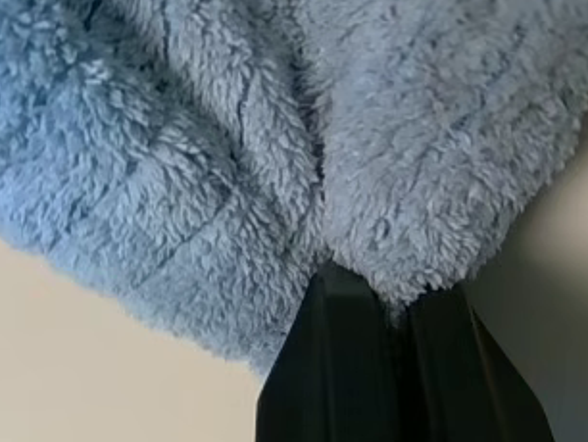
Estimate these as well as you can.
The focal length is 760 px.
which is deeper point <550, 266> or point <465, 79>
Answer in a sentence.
Between point <465, 79> and point <550, 266>, the one that lies farther from the camera is point <550, 266>.

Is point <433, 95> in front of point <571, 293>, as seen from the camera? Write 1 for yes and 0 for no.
1

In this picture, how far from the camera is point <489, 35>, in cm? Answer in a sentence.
From the lens, point <489, 35> is about 11.2 centimeters away.

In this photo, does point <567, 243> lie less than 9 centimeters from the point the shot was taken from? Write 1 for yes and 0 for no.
0

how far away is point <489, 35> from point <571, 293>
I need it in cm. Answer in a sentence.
Taking depth into account, point <571, 293> and point <489, 35> are 6.0 centimeters apart.

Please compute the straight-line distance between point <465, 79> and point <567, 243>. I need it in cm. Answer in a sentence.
Measured in 3D, the distance from point <465, 79> to point <567, 243> is 5.0 centimeters.

